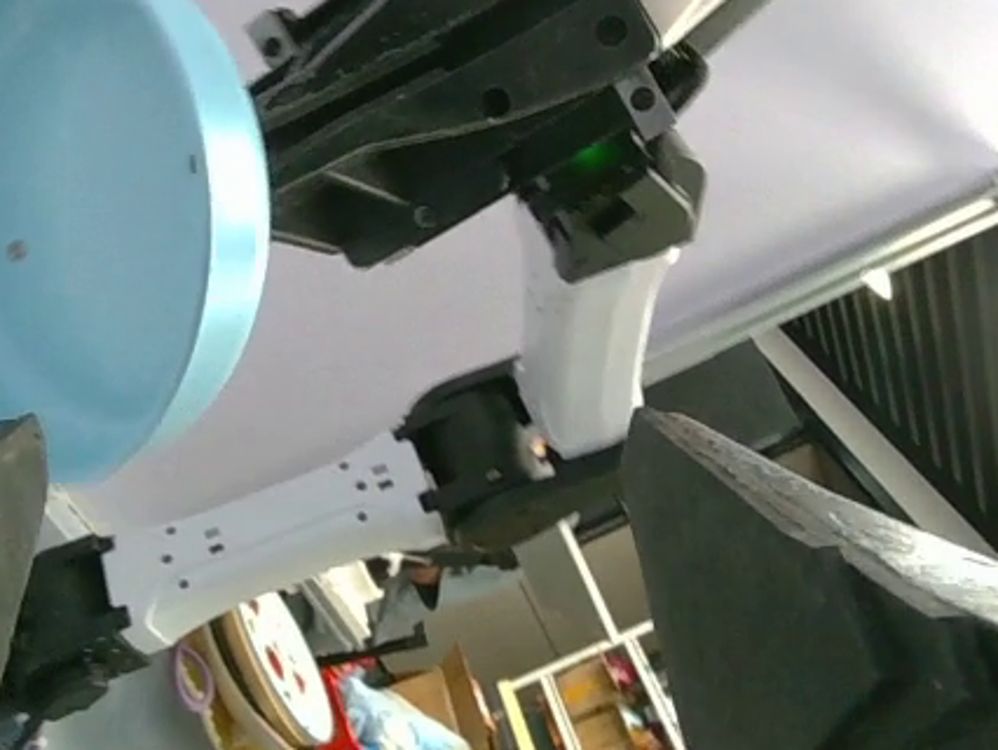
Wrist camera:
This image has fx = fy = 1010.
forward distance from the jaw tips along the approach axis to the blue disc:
9 cm.
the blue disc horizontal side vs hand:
Left.
